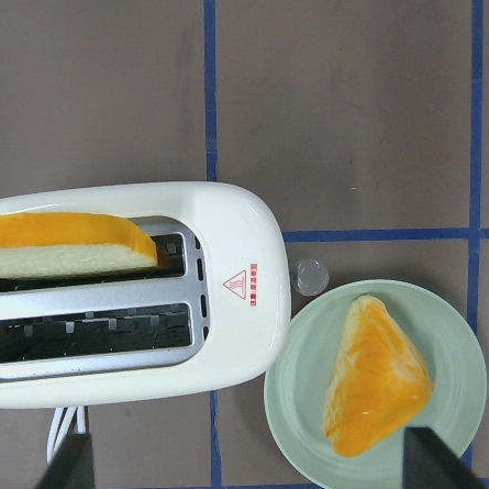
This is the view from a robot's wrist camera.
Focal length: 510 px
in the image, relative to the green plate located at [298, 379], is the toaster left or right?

Left.

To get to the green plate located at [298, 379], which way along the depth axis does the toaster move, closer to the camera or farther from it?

Farther.

